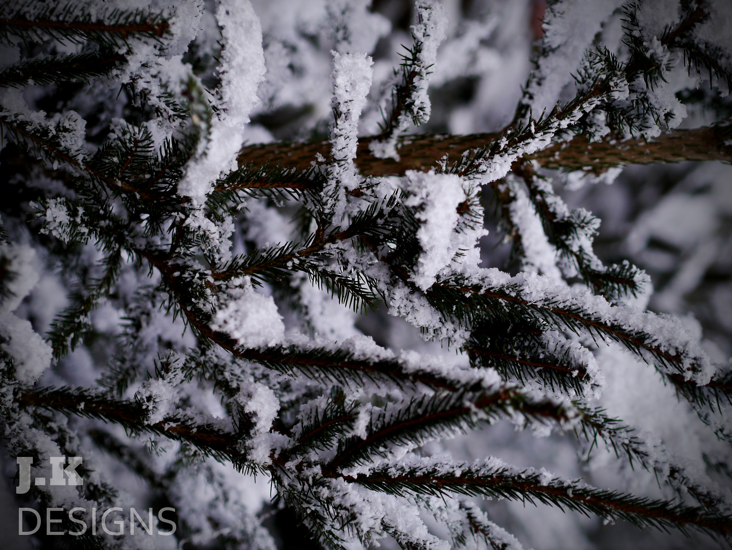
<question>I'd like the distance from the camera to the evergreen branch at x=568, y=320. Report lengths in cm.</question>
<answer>26.3</answer>
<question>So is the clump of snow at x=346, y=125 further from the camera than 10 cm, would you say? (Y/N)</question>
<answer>Y</answer>
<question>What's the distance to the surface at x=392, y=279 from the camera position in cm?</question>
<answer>25.8</answer>
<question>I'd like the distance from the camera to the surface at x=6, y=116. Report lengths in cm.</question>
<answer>28.7</answer>
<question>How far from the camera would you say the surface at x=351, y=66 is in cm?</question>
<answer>26.3</answer>
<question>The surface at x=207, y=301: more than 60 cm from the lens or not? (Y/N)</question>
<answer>N</answer>
